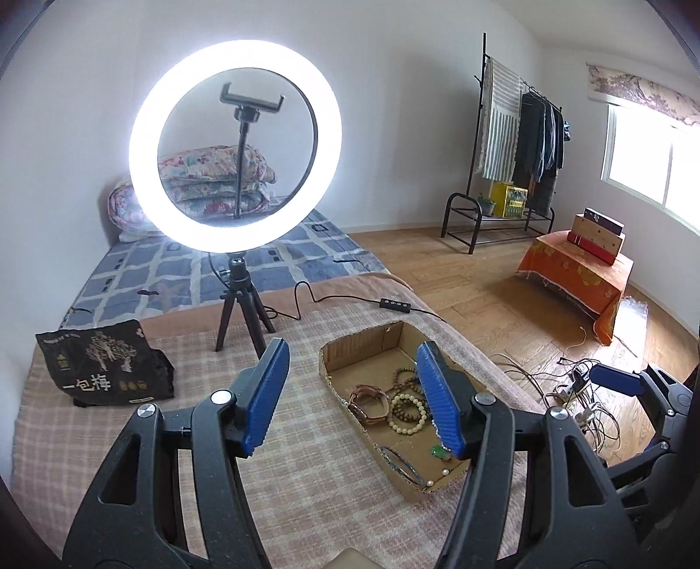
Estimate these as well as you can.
How far does the point at (318, 292) lie from the point of view of this shot?
1. 36.2 cm 2. 63.7 cm
Answer: 2.
what is distance of the point at (347, 69) to the camera
1. 578.1 cm 2. 132.6 cm 3. 276.9 cm 4. 63.5 cm
Answer: 2.
Which one's nearer, the point at (452, 185) or the point at (148, 387)?
1. the point at (452, 185) 2. the point at (148, 387)
Answer: 2.
What's the 3D distance the point at (452, 185) to the point at (475, 437)?
1. 106.4 cm 2. 159.2 cm 3. 71.1 cm 4. 238.2 cm
Answer: 4.
From where the camera stands, is the point at (475, 437) or the point at (224, 199) closer?
1. the point at (475, 437) 2. the point at (224, 199)
Answer: 1.
Need depth of the point at (369, 337) from the camera.
1. 88.9 cm 2. 44.1 cm
Answer: 2.
